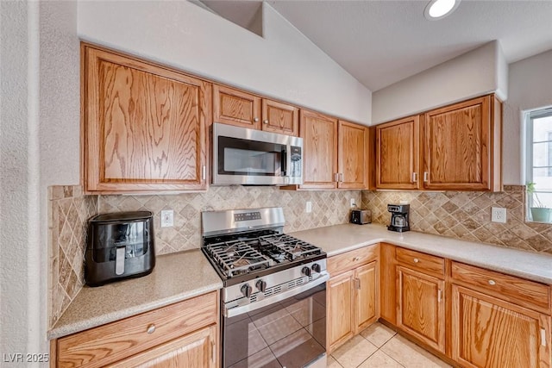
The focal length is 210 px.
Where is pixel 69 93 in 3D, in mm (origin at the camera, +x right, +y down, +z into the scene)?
(-929, -407, 954)

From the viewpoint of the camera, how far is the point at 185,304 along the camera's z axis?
102 cm

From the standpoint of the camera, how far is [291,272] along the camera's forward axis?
4.41 ft

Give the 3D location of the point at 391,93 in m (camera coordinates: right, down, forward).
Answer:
(1.23, -0.97, 2.28)

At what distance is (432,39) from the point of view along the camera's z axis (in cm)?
167

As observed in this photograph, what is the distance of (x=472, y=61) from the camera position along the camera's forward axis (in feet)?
5.57

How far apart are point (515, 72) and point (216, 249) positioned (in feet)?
9.15

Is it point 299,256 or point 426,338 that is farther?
point 426,338

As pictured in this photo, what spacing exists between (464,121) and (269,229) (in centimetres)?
190

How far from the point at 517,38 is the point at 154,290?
113 inches

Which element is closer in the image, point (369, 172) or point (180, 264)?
point (180, 264)

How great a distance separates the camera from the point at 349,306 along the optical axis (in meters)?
1.79

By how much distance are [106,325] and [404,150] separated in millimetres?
2565

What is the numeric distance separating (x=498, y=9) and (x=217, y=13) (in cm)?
200

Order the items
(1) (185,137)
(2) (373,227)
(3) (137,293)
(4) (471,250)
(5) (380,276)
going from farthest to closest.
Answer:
1. (2) (373,227)
2. (5) (380,276)
3. (4) (471,250)
4. (1) (185,137)
5. (3) (137,293)

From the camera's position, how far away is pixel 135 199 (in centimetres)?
144

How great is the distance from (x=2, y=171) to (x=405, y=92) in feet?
9.07

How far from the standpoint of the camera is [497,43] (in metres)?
1.57

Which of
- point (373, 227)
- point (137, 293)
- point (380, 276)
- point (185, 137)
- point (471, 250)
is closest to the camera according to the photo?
point (137, 293)

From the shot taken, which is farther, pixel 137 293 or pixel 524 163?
pixel 524 163

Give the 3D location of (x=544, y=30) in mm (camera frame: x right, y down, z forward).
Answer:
(1850, -1057, 1461)

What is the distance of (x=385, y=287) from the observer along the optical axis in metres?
2.01

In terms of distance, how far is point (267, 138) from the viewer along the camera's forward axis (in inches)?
64.1
